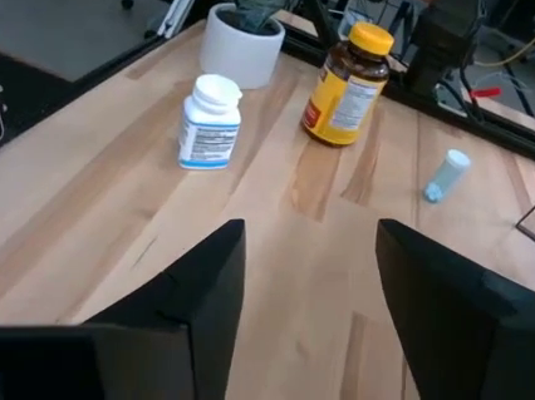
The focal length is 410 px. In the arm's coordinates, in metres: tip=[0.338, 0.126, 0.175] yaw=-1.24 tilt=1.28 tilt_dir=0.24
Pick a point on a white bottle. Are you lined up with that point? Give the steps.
White bottle: pixel (211, 113)
Going straight down, the gripper lands: below the picture
Error right in the picture: about -0.041 m
Error up in the picture: about 0.239 m
Picture right, in the arm's axes = (cos(yaw), sin(yaw)) = (cos(-1.24), sin(-1.24)) = (0.325, -0.946)
Picture up, in the arm's axes = (-sin(yaw), cos(yaw)) = (0.946, 0.325)
Move = error right * picture right + error up * picture up = -0.041 * (0.325, -0.946) + 0.239 * (0.946, 0.325) = (0.213, 0.116) m
New position = tip + move = (0.338, 0.126) + (0.213, 0.116) = (0.551, 0.242) m
Length of the move = sqrt(0.213^2 + 0.116^2) = 0.243 m
Lined up (within 0.02 m)? 0.243 >= 0.02, so no
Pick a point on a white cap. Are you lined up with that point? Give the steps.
White cap: pixel (216, 88)
Going straight down, the gripper lands: below the picture
Error right in the picture: about -0.041 m
Error up in the picture: about 0.253 m
Picture right, in the arm's axes = (cos(yaw), sin(yaw)) = (cos(-1.24), sin(-1.24)) = (0.325, -0.946)
Picture up, in the arm's axes = (-sin(yaw), cos(yaw)) = (0.946, 0.325)
Move = error right * picture right + error up * picture up = -0.041 * (0.325, -0.946) + 0.253 * (0.946, 0.325) = (0.226, 0.121) m
New position = tip + move = (0.338, 0.126) + (0.226, 0.121) = (0.564, 0.247) m
Length of the move = sqrt(0.226^2 + 0.121^2) = 0.256 m
Lined up (within 0.02 m)? 0.256 >= 0.02, so no
